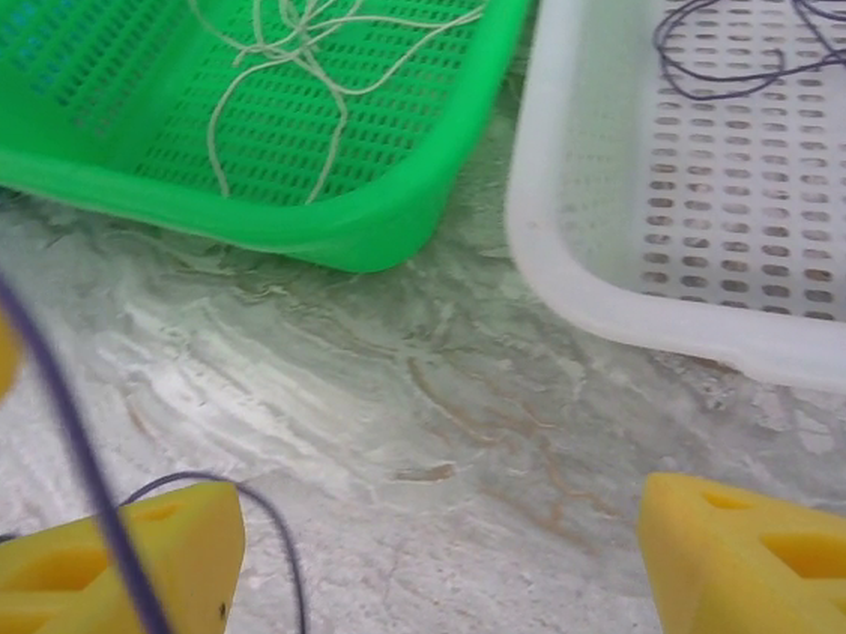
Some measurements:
To be in line with the bright green perforated plastic basket @ x=89, y=81, the fingertips should slide 18.8 centimeters to the left.
Seen from the wrist camera, the bright green perforated plastic basket @ x=89, y=81 sits off the gripper axis vertically, at 3.7 centimeters up.
To line the gripper up with the white basket @ x=756, y=209, it needs to move 14.1 centimeters to the right.
